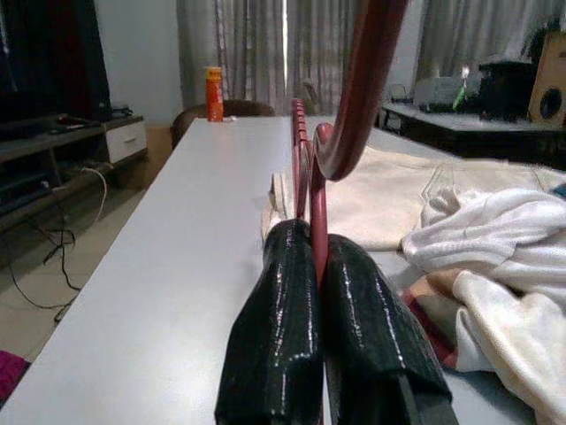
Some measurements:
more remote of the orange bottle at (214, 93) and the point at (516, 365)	The orange bottle at (214, 93).
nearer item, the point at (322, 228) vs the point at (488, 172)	The point at (322, 228).
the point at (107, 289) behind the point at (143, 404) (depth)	105 mm.
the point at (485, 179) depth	519 mm.
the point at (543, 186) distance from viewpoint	470 mm.
